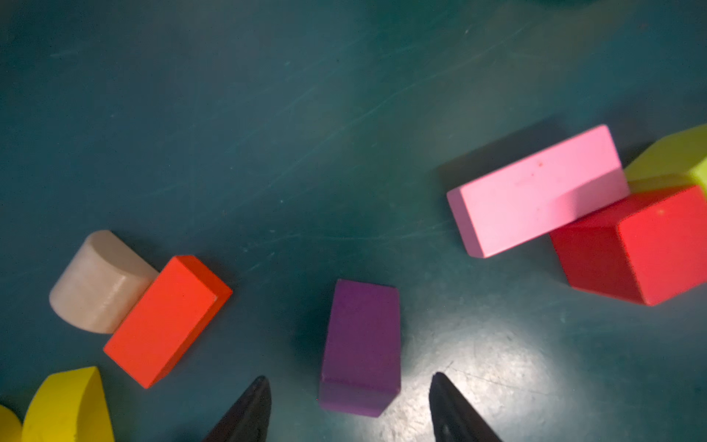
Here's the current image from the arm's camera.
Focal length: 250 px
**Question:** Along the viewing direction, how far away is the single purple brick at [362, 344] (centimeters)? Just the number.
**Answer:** 9.4

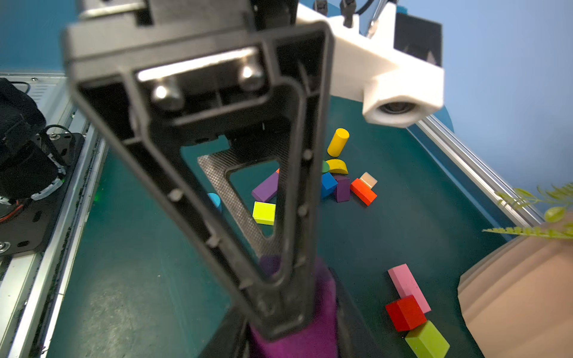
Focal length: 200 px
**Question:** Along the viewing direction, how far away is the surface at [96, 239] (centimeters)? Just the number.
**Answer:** 27.6

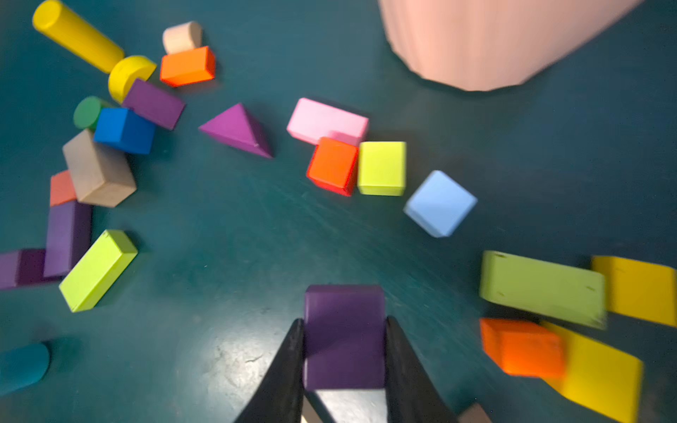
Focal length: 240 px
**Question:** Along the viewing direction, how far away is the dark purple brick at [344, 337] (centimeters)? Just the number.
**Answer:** 8.3

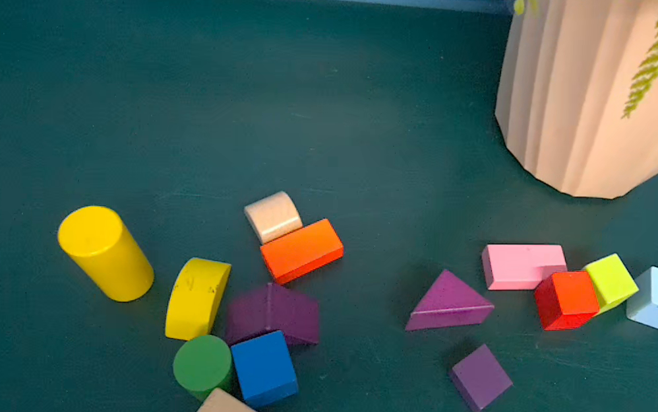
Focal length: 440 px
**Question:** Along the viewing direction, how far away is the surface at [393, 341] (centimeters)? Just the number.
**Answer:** 28.4

